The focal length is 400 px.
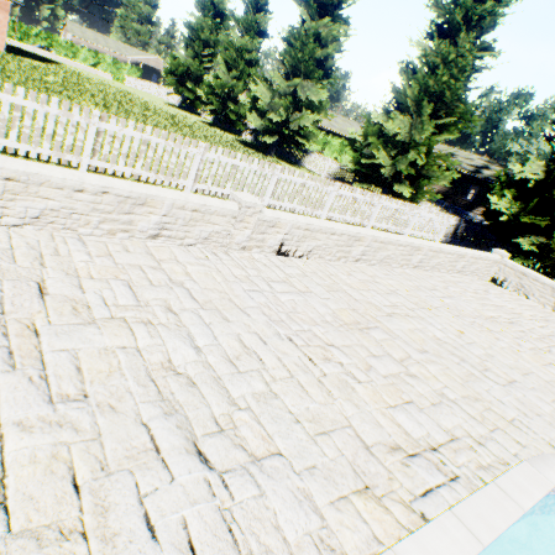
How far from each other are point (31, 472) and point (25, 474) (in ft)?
0.11

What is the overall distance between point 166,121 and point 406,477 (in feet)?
74.2

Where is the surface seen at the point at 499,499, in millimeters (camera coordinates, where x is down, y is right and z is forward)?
(1947, 1952, 3796)

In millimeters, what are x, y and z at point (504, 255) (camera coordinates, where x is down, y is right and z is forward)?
(-816, 7594, 13810)

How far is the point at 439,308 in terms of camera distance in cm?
862

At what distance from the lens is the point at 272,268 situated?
273 inches

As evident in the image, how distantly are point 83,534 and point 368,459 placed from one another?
2.35 m

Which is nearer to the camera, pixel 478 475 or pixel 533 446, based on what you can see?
pixel 478 475

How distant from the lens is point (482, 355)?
278 inches

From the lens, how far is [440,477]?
3.80 metres

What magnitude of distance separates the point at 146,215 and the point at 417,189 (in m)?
14.8

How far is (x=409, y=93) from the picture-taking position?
56.1ft

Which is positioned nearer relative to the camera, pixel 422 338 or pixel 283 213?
pixel 422 338

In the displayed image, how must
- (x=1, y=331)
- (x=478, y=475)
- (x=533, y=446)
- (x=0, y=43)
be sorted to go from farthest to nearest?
(x=0, y=43), (x=533, y=446), (x=478, y=475), (x=1, y=331)

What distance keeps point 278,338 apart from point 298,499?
2.11m

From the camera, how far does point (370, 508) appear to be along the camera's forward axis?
10.4 ft

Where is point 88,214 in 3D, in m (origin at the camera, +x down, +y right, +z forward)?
(-0.87, -2.57, 5.15)

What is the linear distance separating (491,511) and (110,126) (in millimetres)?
8409

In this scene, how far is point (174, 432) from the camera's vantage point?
3.02 m

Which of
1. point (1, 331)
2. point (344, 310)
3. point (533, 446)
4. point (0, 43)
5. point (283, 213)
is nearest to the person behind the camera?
point (1, 331)

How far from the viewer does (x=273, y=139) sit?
23.8 meters

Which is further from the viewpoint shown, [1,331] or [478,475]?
[478,475]

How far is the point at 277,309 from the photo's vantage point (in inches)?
219
